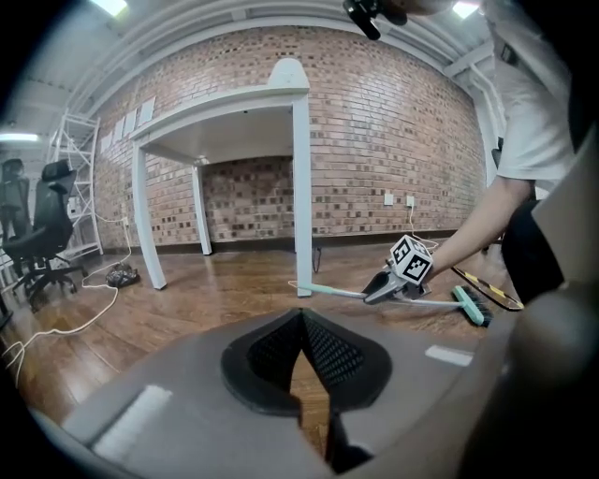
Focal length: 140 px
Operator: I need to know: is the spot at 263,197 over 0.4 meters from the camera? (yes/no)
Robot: yes
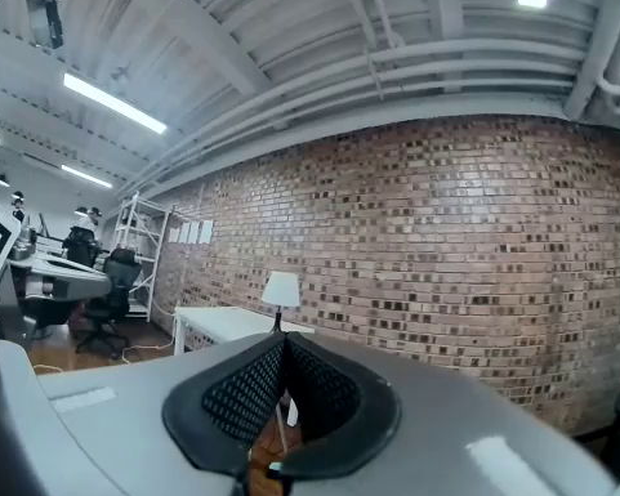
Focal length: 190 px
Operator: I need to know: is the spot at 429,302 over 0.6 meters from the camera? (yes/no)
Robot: yes
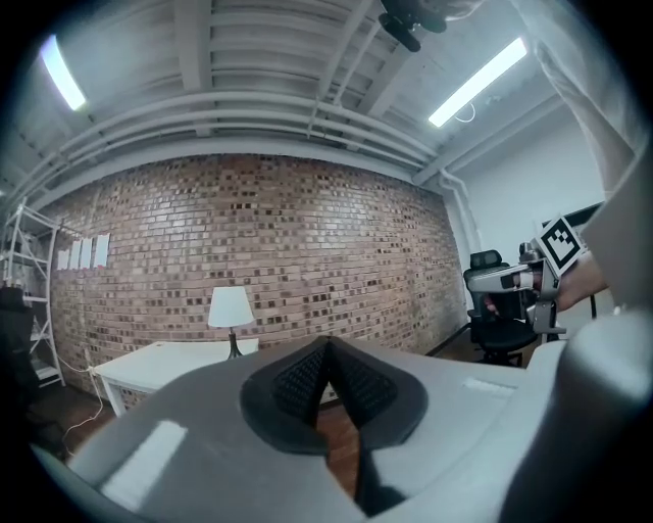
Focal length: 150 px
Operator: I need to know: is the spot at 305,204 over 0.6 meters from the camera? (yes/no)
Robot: yes
